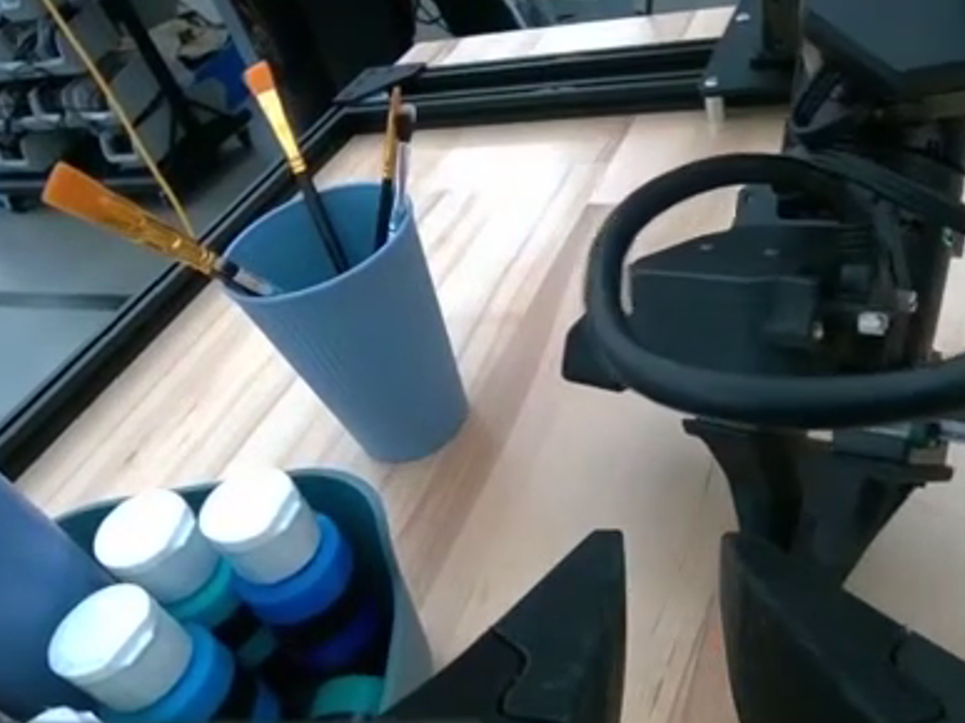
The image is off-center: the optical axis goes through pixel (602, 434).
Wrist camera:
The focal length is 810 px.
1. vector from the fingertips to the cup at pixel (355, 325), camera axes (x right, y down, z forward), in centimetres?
[-10.6, -6.1, 20.3]
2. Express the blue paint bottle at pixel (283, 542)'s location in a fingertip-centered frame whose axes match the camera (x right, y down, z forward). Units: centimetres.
[-9.8, 1.1, 11.2]
